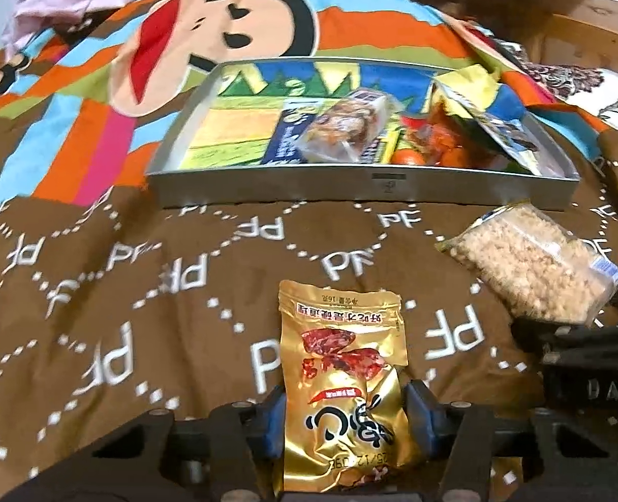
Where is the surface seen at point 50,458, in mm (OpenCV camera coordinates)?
(-99, 71, 99)

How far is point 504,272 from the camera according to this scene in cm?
18.8

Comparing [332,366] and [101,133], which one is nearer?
[332,366]

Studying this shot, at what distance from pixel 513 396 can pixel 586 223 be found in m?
0.193

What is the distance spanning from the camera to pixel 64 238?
0.219 meters

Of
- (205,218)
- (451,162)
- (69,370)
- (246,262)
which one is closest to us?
(69,370)

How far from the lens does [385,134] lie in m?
0.331

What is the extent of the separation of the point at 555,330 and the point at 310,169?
18.6cm

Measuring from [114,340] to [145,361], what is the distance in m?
0.021

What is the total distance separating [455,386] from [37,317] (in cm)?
21.8

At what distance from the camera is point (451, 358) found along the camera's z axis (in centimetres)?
15.8

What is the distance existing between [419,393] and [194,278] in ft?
0.434

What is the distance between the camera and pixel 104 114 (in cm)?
37.2

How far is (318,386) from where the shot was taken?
0.138 m

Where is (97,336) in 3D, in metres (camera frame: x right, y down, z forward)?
(-0.100, 0.036, 0.153)

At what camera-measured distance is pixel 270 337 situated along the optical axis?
177 millimetres

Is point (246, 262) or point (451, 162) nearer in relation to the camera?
point (246, 262)

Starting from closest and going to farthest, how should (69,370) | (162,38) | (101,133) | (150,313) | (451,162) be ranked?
(69,370) → (150,313) → (451,162) → (101,133) → (162,38)

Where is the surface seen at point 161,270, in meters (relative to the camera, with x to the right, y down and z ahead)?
(-0.080, 0.009, 0.194)

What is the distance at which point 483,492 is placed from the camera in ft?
0.171

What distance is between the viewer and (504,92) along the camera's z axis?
0.379 m

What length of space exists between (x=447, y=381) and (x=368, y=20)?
0.530 metres
